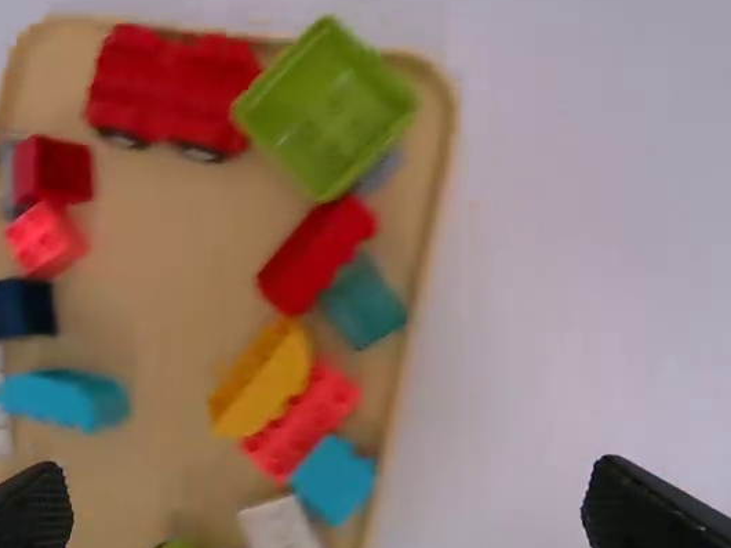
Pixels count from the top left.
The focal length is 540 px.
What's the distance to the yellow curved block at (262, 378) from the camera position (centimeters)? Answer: Around 25.2 cm.
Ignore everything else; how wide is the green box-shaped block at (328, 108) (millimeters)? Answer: Probably around 67 mm.
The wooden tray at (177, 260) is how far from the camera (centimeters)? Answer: Close to 29.9 cm.
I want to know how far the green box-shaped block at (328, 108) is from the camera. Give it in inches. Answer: I'd say 9.9 in.
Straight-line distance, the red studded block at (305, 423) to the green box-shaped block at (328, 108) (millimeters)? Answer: I get 152 mm.
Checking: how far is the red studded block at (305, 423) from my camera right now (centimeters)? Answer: That's 26.6 cm.
